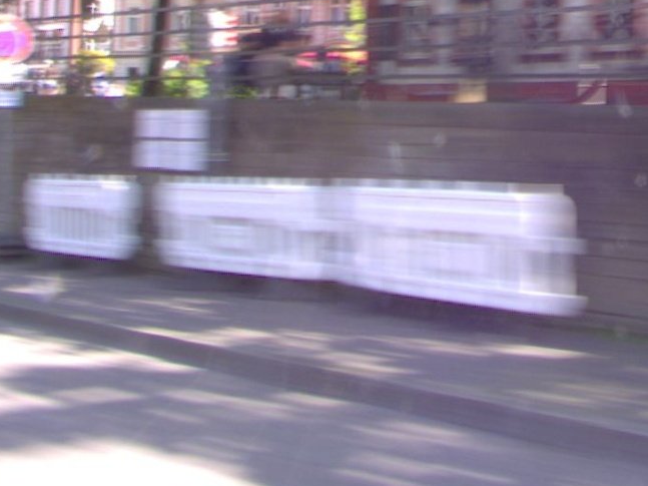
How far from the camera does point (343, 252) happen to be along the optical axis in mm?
9089

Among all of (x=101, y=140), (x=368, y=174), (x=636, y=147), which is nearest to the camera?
(x=636, y=147)

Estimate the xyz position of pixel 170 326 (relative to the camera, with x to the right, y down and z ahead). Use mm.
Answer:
(-1130, 602, 8151)

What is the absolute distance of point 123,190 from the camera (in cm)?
1165

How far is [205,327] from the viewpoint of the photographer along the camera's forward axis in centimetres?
813

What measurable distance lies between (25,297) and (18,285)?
3.16 ft

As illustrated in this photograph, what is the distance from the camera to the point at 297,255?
9.44 m

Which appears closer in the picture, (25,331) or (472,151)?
(472,151)

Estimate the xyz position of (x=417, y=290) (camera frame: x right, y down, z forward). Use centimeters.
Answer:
(76, 36, 801)

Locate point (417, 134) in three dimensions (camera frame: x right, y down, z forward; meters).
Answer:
(0.82, -0.91, 8.61)

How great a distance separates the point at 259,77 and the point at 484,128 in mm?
3724

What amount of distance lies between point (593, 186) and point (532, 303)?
3.22 feet

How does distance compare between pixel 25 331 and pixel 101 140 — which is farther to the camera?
pixel 101 140

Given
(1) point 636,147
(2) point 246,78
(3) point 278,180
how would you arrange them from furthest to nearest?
(2) point 246,78 > (3) point 278,180 > (1) point 636,147

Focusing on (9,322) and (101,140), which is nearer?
(9,322)

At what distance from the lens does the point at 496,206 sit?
23.9 feet

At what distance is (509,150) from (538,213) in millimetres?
1031

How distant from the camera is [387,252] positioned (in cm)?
830

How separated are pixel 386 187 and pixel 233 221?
7.94ft

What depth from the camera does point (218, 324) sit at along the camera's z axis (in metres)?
8.26

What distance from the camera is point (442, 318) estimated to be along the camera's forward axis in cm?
811

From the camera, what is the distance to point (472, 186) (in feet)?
26.7

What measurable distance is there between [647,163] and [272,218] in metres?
3.95
